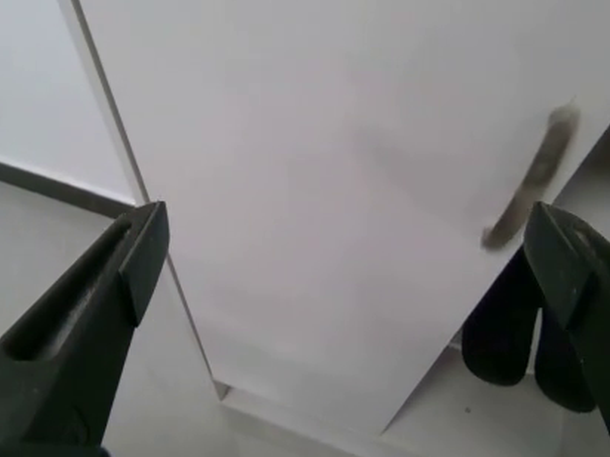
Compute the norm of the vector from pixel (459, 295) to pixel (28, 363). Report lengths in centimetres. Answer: 30.7 cm
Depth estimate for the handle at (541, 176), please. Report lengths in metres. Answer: 0.232 m
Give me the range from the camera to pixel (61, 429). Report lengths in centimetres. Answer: 7.4 cm
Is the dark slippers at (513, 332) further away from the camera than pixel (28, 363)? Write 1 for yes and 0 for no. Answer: 1
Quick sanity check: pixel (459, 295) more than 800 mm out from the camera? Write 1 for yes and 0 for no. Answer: 0
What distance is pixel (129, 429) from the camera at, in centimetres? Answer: 83.5 cm
